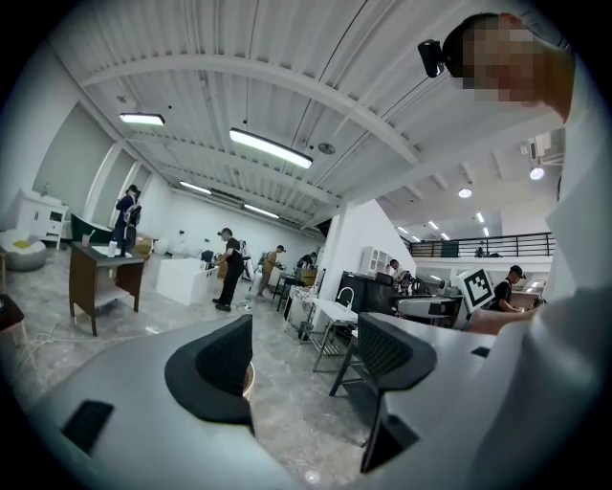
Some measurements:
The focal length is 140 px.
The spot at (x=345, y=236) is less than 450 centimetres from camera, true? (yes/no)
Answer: yes
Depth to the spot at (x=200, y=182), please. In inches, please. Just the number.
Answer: 148.5
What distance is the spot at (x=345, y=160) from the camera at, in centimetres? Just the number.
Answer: 198.9
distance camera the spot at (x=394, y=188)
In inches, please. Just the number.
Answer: 71.9
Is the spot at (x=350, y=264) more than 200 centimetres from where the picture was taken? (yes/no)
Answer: yes
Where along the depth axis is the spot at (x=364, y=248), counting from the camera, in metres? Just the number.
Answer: 3.859
